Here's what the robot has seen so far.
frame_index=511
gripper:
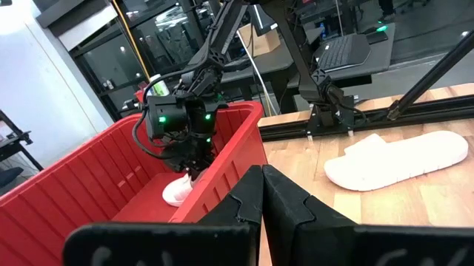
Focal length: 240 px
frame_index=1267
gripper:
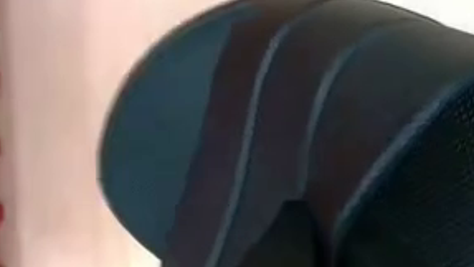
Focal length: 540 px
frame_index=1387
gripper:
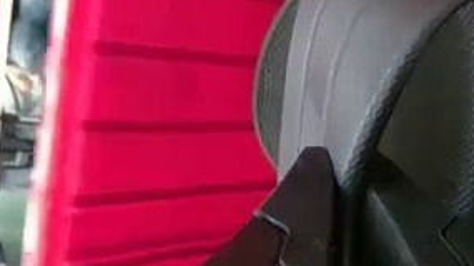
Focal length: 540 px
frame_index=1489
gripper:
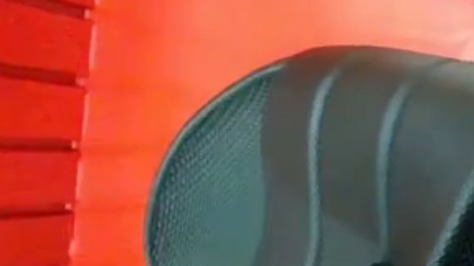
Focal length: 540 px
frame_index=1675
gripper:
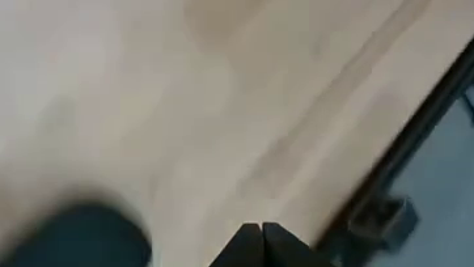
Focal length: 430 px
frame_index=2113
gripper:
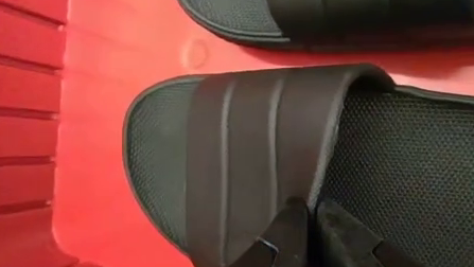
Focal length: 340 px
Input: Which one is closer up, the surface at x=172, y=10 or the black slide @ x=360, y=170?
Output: The closer one is the black slide @ x=360, y=170.
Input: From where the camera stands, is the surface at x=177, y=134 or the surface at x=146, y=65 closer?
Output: The surface at x=177, y=134 is the nearer one.
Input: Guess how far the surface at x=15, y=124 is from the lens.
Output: 25.0 cm or so.
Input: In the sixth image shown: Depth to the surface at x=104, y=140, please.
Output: About 24.9 cm.
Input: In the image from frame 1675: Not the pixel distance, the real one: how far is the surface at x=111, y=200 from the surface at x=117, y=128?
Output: Roughly 5.5 cm.
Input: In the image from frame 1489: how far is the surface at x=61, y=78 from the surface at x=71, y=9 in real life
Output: roughly 3.3 cm
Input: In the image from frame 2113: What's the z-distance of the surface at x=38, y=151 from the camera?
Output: I'd say 26.4 cm.
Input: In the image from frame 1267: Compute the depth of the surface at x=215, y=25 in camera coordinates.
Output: 17.1 cm from the camera.
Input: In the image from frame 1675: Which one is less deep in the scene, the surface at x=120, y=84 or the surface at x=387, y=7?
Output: The surface at x=120, y=84.
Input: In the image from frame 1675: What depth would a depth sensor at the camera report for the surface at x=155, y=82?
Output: The surface at x=155, y=82 sits about 33.7 cm away.
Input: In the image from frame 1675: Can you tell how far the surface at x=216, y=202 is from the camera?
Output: Roughly 35.4 cm.
